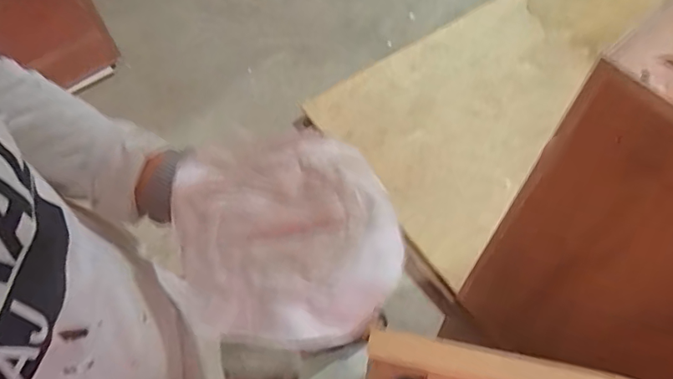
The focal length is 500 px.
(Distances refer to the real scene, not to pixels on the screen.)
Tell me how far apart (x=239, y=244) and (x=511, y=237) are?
26.54 inches

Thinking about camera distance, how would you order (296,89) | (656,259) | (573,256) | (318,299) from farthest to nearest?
(296,89)
(573,256)
(656,259)
(318,299)

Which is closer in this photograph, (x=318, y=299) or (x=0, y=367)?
(x=0, y=367)

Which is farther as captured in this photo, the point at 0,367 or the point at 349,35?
the point at 349,35

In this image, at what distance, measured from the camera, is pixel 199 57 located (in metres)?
1.843

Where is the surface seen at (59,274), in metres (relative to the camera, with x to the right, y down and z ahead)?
(-0.157, 0.048, 0.288)

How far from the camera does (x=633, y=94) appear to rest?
54.5 centimetres

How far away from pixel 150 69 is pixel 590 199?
1572mm

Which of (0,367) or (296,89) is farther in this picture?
(296,89)

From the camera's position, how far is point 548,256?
0.888 meters

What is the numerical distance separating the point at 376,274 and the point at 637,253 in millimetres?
533

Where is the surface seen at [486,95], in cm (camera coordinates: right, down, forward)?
(50.8, -31.6, 168.6)

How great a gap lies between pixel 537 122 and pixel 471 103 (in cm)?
22.1

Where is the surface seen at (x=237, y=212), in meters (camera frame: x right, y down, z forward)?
(-0.077, 0.018, 0.396)

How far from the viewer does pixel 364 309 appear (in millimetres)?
351

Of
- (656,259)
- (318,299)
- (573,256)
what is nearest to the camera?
(318,299)

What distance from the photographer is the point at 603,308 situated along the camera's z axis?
2.747ft

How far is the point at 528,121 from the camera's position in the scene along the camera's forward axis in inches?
62.83

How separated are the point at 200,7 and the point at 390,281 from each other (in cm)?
179.2

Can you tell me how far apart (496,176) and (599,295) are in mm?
733

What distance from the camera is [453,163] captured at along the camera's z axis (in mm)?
1582

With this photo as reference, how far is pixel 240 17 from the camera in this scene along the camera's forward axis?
1891mm

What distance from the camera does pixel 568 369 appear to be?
36.7 cm
